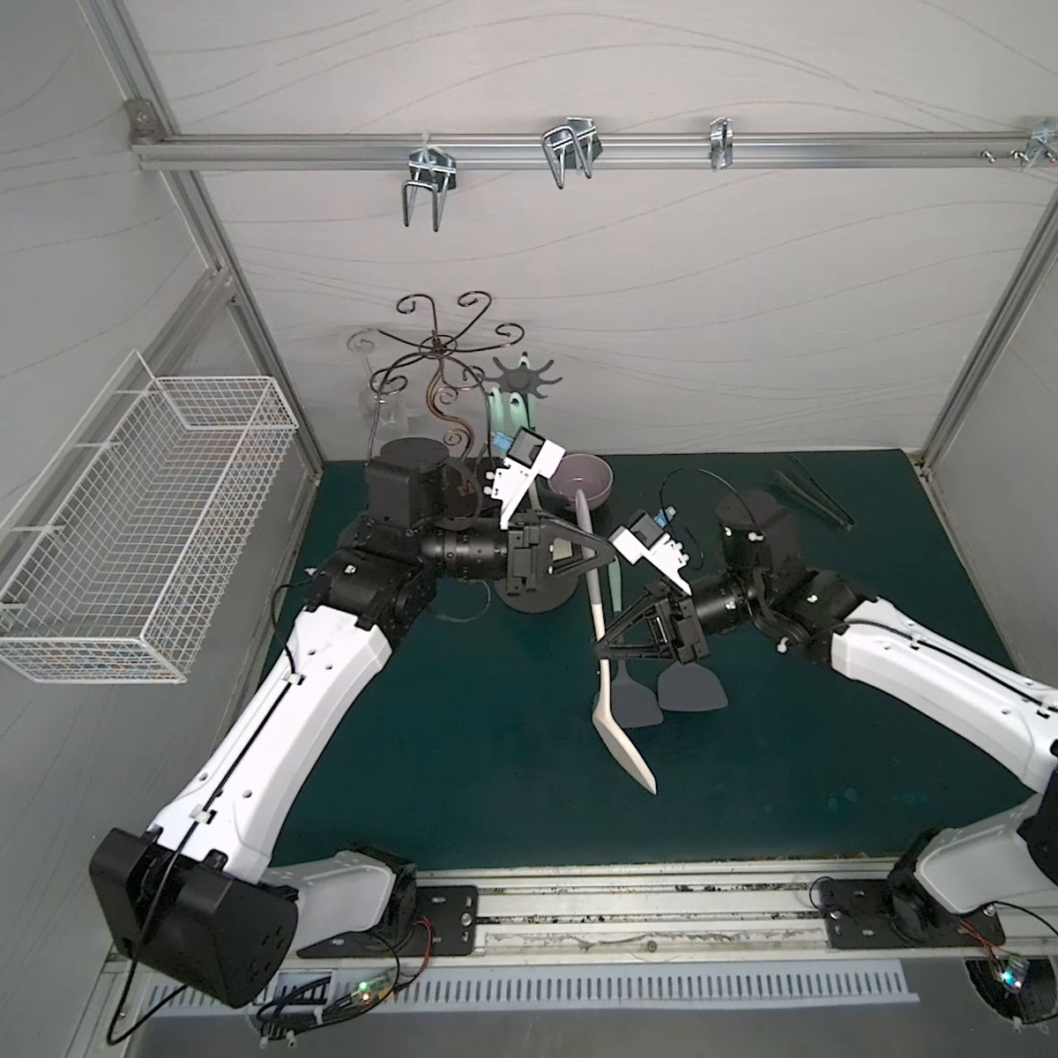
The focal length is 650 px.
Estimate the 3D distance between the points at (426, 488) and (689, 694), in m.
0.53
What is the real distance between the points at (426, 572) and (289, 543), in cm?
75.2
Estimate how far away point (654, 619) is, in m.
0.62
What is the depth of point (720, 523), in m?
0.60
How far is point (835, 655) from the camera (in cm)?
56.6
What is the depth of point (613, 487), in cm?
113.4
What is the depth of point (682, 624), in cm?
60.4
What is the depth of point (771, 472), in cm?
119.9
